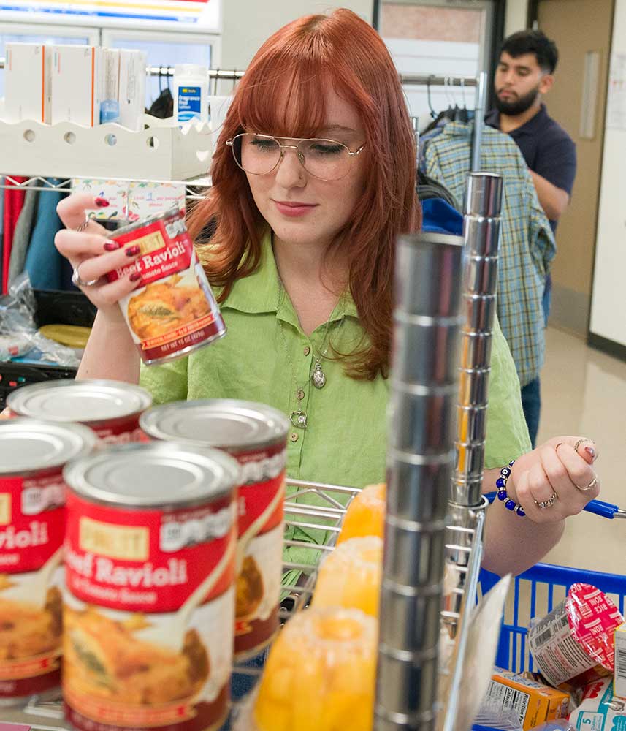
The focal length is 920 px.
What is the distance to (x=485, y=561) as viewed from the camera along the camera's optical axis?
1.46 m

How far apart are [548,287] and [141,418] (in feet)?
11.0

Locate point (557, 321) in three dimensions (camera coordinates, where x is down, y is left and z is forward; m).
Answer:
(-0.36, -2.02, 7.59)

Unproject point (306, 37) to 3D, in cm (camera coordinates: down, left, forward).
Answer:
(-49, 1, 139)

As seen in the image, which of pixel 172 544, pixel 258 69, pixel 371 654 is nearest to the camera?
pixel 172 544

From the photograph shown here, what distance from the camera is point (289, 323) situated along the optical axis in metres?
1.52

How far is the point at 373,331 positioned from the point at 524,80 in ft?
10.6

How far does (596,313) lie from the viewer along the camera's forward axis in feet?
22.4

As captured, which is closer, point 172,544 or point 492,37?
point 172,544

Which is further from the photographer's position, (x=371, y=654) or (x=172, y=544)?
(x=371, y=654)

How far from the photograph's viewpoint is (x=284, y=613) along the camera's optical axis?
2.85 ft

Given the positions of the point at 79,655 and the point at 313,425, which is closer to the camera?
the point at 79,655

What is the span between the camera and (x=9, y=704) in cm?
64

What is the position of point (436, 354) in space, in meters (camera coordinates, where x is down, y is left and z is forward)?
(-0.01, -0.07, 0.52)

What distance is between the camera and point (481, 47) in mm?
7824

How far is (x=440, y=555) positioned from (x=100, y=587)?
210 mm

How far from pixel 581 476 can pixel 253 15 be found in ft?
20.0

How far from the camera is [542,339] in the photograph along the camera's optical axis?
3422 mm

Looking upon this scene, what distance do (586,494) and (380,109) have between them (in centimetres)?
66

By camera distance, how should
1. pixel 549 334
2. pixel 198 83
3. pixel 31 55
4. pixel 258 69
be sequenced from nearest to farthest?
pixel 258 69 < pixel 31 55 < pixel 198 83 < pixel 549 334

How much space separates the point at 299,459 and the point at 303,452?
13 millimetres

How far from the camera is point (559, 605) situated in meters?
1.59

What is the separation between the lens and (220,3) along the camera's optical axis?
6.09m
